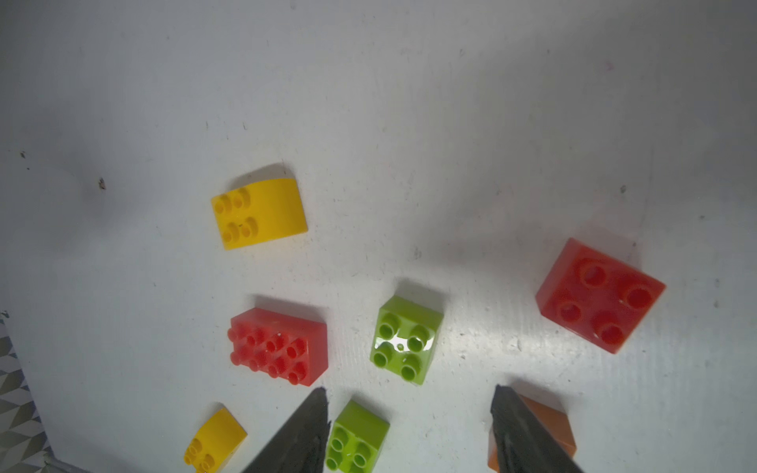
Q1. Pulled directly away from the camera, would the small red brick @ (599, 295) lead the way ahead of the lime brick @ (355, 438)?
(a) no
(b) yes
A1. a

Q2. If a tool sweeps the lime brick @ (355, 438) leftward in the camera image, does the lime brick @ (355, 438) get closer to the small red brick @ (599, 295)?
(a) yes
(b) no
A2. b

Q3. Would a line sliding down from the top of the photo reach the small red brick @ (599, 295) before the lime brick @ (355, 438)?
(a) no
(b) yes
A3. b

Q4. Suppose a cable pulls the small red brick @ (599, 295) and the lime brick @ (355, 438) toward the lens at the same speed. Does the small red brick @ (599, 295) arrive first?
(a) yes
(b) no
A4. a

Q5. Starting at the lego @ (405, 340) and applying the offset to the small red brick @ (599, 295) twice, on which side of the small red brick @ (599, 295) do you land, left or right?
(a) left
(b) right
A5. b

